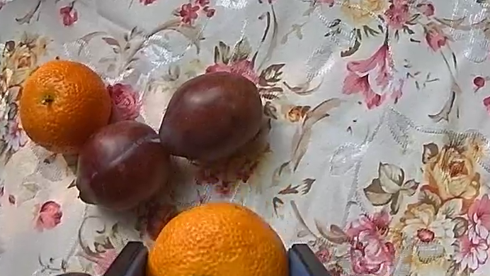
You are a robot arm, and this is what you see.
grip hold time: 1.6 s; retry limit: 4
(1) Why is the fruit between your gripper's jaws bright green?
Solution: The fruit between my gripper's jaws is actually orange, not green.
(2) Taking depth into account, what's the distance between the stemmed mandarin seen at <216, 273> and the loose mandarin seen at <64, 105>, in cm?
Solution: 11.8 centimetres
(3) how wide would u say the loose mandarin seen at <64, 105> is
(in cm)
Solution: 3.9 centimetres
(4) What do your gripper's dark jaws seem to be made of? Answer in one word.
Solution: Plastic
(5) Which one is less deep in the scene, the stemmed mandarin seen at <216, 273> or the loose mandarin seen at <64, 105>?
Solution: the stemmed mandarin
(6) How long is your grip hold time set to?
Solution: 1.6 s
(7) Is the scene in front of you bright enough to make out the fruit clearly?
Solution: Yes, it's well lit
